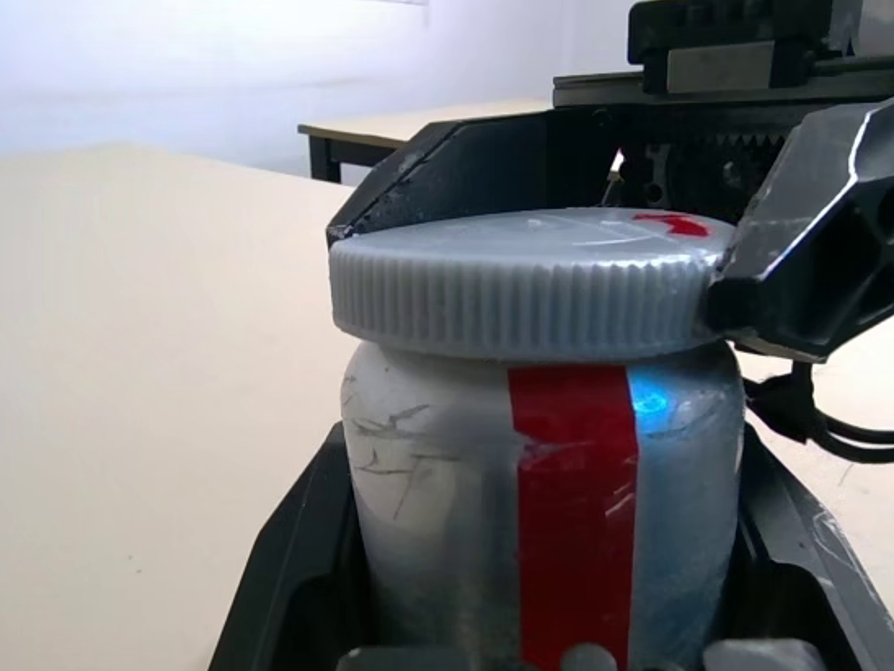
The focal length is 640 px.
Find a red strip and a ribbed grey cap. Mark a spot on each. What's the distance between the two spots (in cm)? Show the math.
Red strip: pixel (573, 410), depth ≈ 7.0 cm
Ribbed grey cap: pixel (573, 284), depth ≈ 6.8 cm
Difference in the image plane ≈ 1.3 cm
Depth difference = 7.0 − 6.8 = 0.2 cm
Straight-line distance = √(difference in the image plane² + depth difference²) = √(1.3² + 0.2²) = 1.3 cm
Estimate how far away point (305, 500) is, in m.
0.090
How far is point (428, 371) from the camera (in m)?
0.076
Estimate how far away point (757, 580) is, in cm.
8.0
